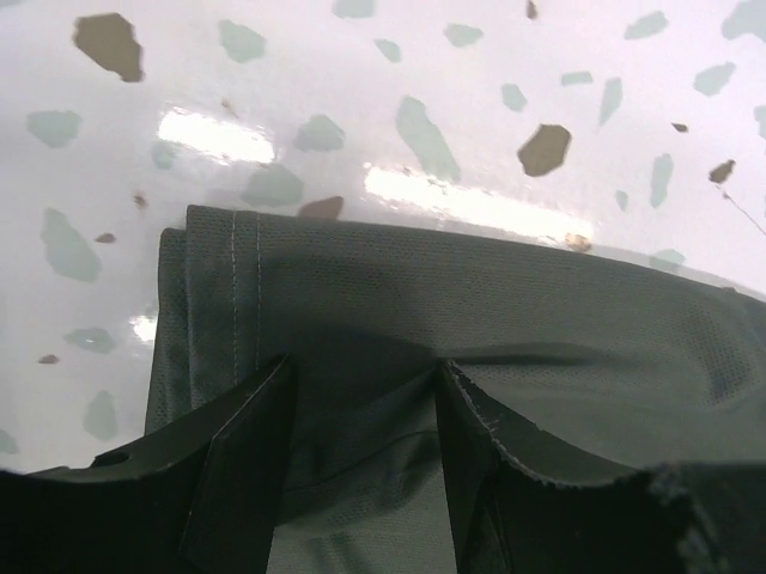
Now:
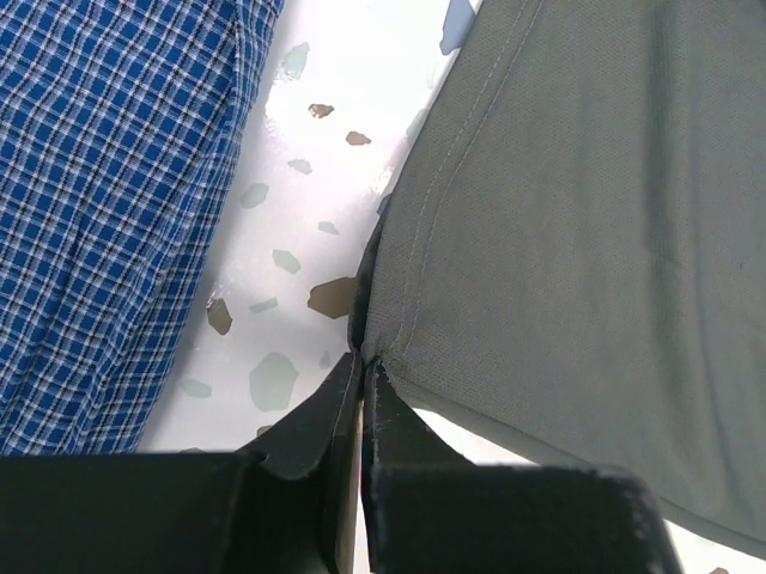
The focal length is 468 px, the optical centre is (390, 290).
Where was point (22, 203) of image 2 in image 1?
out of view
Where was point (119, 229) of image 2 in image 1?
out of view
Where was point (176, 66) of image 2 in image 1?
out of view
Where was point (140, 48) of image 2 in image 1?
out of view
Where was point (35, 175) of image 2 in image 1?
out of view
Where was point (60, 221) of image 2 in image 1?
out of view
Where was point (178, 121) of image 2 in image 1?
out of view
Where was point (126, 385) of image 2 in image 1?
out of view
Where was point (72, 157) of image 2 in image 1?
out of view
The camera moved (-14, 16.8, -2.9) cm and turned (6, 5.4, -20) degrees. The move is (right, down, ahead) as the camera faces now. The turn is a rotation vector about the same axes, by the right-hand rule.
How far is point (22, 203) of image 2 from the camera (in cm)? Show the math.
Match in image 1: out of view, so can't triangulate
Depth ≈ 13.2 cm
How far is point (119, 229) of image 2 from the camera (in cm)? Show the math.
Match in image 1: out of view, so can't triangulate
Depth ≈ 13.5 cm
